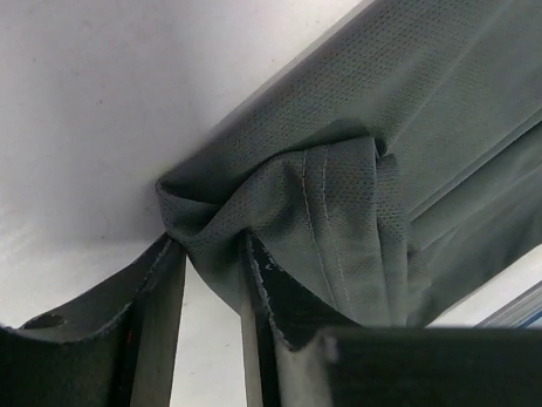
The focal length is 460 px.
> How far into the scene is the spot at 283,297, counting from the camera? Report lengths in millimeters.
91
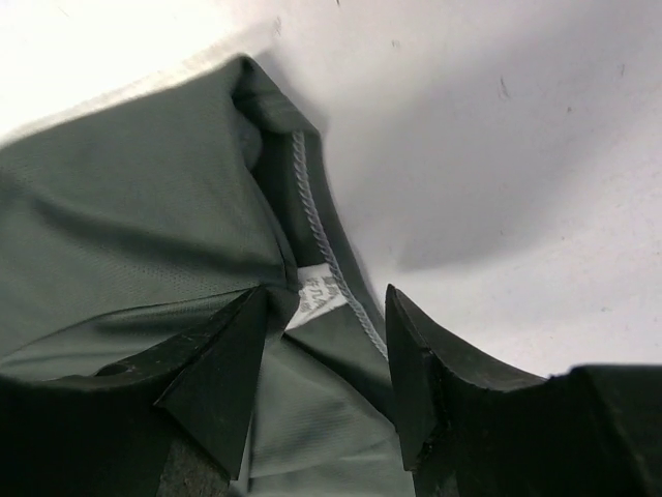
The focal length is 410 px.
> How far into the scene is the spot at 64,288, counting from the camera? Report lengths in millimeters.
155
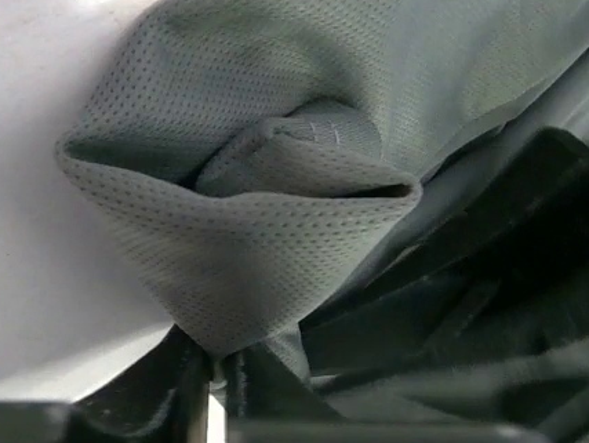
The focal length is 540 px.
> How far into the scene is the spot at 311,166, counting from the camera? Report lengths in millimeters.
103
